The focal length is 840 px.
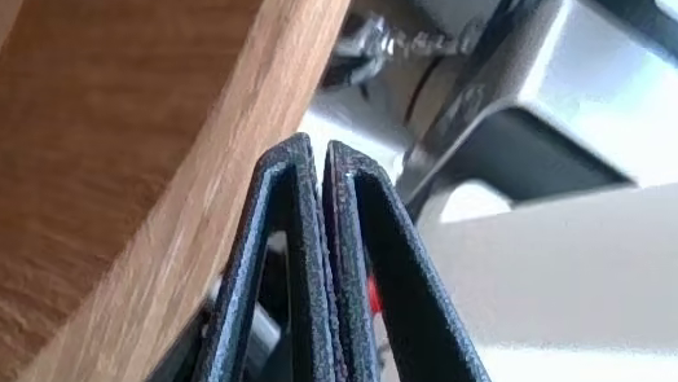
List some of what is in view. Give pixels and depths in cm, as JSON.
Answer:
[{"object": "open drawer", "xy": [144, 39], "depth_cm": 16.5}]

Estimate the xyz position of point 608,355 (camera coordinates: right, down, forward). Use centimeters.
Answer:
(5.8, 3.6, 19.1)

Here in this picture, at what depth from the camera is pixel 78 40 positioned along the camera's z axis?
0.182 meters

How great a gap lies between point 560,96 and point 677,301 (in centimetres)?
14.2

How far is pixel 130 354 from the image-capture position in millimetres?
128

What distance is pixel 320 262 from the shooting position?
0.328ft

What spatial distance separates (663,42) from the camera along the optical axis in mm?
367

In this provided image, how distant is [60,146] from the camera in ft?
0.534

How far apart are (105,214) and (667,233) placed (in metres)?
0.128

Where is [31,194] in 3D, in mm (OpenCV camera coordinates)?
(-59, 1, 157)

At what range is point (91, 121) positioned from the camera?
162 mm

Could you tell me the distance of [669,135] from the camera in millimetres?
341

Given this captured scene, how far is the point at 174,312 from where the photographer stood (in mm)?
134

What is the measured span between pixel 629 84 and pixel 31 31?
23.1cm
